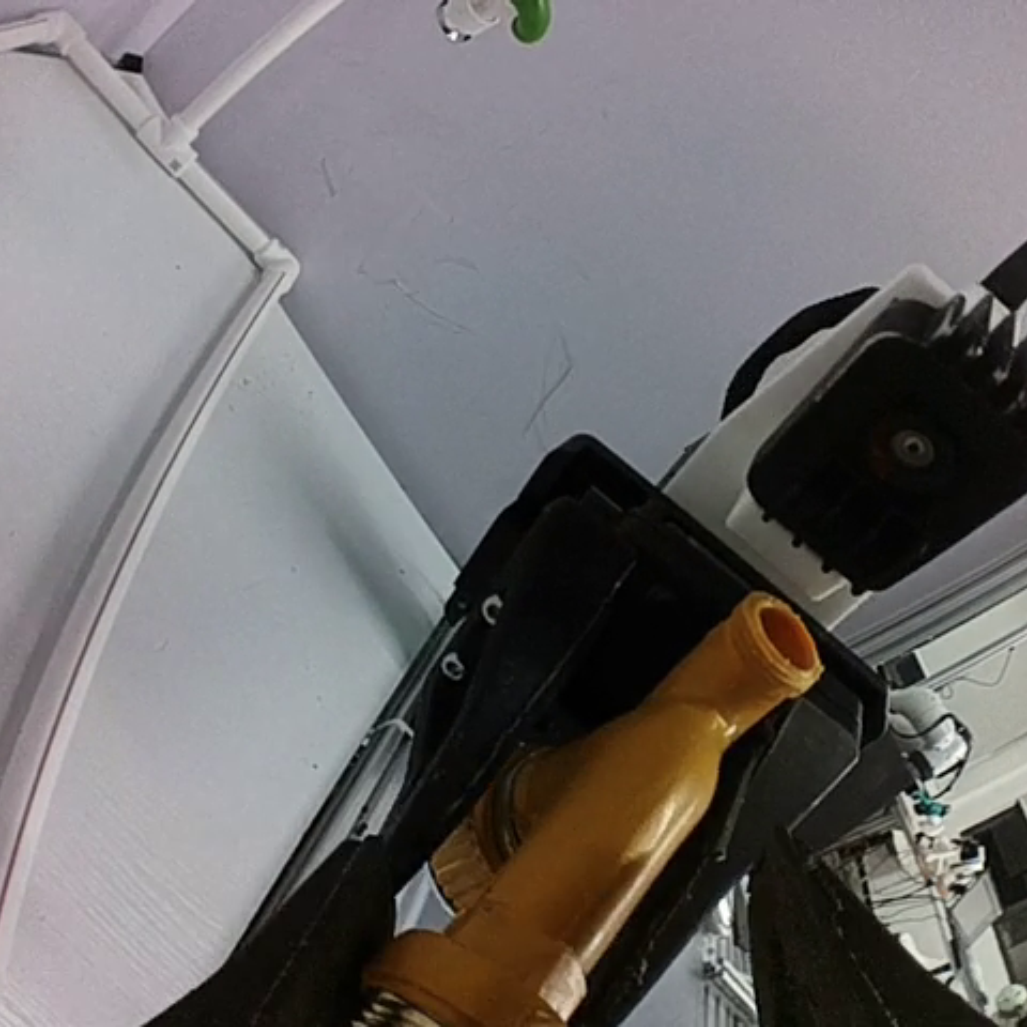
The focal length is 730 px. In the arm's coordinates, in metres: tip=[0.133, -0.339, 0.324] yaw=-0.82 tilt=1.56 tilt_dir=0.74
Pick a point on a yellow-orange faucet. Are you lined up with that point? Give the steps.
Yellow-orange faucet: at (583, 822)
Spot straight below the gripper: (583, 869)
Error right in the picture ≈ -0.003 m
Error up in the picture ≈ 0.006 m
Picture right, in the arm's axes = (cos(yaw), sin(yaw)) = (cos(-0.82), sin(-0.82)) = (0.682, -0.731)
Picture up, in the arm's axes = (-sin(yaw), cos(yaw)) = (0.731, 0.682)
Move = error right · picture right + error up · picture up = -0.003 · (0.682, -0.731) + 0.006 · (0.731, 0.682) = (0.002, 0.006) m
New position = tip + move = (0.133, -0.339) + (0.002, 0.006) = (0.135, -0.333) m
Length of the move = √(0.002² + 0.006²) = 0.006 m
Lined up (within 0.02 m)? 0.006 < 0.02, so yes
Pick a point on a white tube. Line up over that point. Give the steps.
White tube: at (16, 792)
Spot straight below the gripper: (583, 869)
Error right in the picture ≈ -0.024 m
Error up in the picture ≈ 0.107 m
Picture right, in the arm's axes = (cos(yaw), sin(yaw)) = (cos(-0.82), sin(-0.82)) = (0.682, -0.731)
Picture up, in the arm's axes = (-sin(yaw), cos(yaw)) = (0.731, 0.682)
Move = error right · picture right + error up · picture up = -0.024 · (0.682, -0.731) + 0.107 · (0.731, 0.682) = (0.062, 0.091) m
New position = tip + move = (0.133, -0.339) + (0.062, 0.091) = (0.195, -0.248) m
Length of the move = √(0.062² + 0.091²) = 0.110 m
Lined up before moving (within 0.02 m)? 0.110 ≥ 0.02, so no
